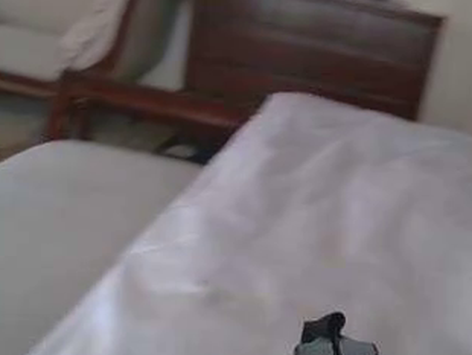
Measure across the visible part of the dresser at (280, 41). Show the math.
Actual size ≈ 111.1 cm
Edge pixels: (193, 33), (431, 57)
Apparent size = √((431 - 193)² + (57 - 33)²) = 239 px
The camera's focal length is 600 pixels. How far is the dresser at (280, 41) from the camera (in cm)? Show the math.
Distance from the camera = focal length · actual size / apparent size = 600 · 111.1 / 239 = 278.9 cm
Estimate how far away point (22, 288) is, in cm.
76.4
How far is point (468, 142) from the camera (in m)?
1.287
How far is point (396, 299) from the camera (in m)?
0.553
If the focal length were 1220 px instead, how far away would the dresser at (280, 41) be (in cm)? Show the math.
Distance from the camera = focal length · actual size / apparent size = 1220 · 111.1 / 239 = 567.1 cm
